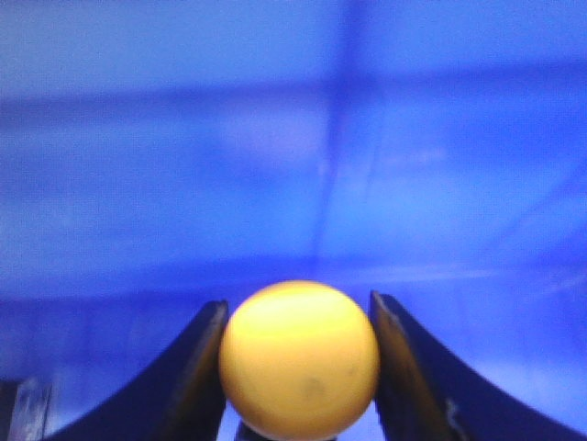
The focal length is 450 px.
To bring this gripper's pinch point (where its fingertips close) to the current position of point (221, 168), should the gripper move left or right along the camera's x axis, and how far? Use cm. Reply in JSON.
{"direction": "left", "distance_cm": 2.0}

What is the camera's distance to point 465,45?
8.0cm

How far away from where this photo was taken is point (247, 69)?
3.16 inches

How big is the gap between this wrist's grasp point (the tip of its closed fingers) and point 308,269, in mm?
72

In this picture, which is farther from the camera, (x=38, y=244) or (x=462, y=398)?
(x=38, y=244)

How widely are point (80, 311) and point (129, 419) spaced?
0.135m

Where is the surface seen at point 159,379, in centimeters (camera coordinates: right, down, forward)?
(-2.3, 2.9, 7.9)

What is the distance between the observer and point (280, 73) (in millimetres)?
82

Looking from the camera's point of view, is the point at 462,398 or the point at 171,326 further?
the point at 171,326

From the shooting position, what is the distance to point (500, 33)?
7.8 cm

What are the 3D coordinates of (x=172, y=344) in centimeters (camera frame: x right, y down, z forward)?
(-2.4, 2.7, 9.1)

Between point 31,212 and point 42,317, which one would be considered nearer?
point 31,212

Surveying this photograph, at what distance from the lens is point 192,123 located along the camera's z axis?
0.093 meters

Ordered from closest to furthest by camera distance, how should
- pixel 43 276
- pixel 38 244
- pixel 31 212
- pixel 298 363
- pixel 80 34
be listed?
pixel 80 34, pixel 298 363, pixel 31 212, pixel 38 244, pixel 43 276

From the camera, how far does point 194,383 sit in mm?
81

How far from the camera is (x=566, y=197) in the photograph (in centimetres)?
14.5

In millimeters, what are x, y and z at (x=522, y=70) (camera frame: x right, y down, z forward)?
(44, -27, 87)

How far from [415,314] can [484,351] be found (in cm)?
2.9

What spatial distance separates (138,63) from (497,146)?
0.280ft

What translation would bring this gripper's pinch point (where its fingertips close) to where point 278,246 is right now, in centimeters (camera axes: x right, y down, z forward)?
(-0.7, -1.9, 4.7)

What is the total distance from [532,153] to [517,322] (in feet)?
0.302

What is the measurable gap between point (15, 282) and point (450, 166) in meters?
0.166

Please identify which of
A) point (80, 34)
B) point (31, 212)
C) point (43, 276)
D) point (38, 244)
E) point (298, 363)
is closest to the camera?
point (80, 34)

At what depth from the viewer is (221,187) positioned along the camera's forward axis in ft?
0.394

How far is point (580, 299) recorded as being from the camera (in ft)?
0.608

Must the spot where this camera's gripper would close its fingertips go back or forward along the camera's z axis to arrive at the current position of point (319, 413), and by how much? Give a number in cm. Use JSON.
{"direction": "back", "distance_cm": 2.0}

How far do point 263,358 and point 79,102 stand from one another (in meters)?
0.065
